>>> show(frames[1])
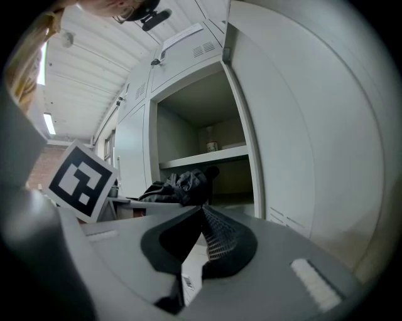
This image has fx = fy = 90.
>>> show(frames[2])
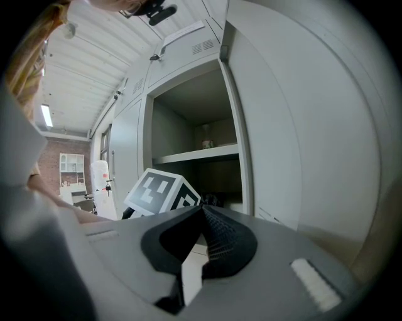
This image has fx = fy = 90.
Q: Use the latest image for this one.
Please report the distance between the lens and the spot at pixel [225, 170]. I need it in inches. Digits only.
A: 21.5
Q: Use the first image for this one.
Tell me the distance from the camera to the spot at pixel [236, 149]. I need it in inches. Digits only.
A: 7.9
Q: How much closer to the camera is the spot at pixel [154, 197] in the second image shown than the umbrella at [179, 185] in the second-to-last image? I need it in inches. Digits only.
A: 3.2
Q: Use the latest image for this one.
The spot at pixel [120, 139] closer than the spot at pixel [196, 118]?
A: Yes.
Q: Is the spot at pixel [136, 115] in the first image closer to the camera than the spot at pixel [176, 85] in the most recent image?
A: No.
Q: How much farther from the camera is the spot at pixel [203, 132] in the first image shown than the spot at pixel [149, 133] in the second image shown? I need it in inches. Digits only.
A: 13.4
